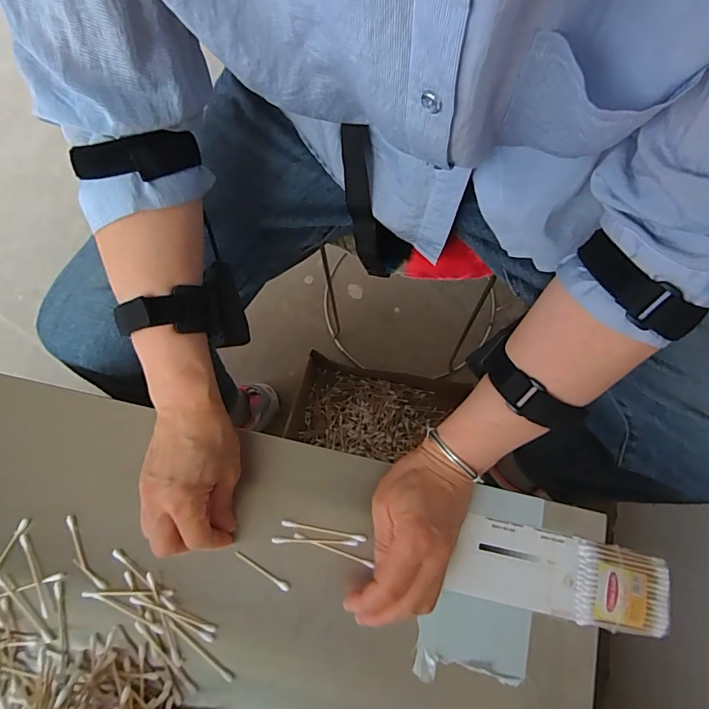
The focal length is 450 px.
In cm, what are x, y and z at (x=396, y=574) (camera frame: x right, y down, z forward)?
(2.9, 15.2, 31.0)

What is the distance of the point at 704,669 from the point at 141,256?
816mm

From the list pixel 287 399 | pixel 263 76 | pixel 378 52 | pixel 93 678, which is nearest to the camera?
pixel 378 52

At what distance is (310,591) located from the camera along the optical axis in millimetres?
370

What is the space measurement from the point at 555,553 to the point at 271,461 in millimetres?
253

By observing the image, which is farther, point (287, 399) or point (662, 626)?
point (287, 399)

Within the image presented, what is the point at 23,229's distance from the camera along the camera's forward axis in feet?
3.332

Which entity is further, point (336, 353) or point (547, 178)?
point (336, 353)

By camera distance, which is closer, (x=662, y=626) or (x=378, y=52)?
(x=378, y=52)

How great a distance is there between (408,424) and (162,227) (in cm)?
62.9

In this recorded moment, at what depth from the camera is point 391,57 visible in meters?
0.210

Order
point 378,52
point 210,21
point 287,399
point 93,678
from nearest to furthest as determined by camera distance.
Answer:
point 378,52 < point 210,21 < point 93,678 < point 287,399

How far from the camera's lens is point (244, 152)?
42.1 centimetres

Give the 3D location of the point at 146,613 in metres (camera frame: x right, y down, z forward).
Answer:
(-0.170, 0.212, 0.367)

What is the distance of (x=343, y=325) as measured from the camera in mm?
923

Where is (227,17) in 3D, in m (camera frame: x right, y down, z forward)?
(-0.066, -0.175, 0.233)

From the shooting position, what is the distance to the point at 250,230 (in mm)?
433

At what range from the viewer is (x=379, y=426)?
0.843 meters

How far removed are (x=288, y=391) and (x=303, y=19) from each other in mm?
714

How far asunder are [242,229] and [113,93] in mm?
168

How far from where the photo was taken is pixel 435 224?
41.0 centimetres

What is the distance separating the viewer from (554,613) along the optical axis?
36.0 centimetres

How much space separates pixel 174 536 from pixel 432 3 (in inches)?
14.19
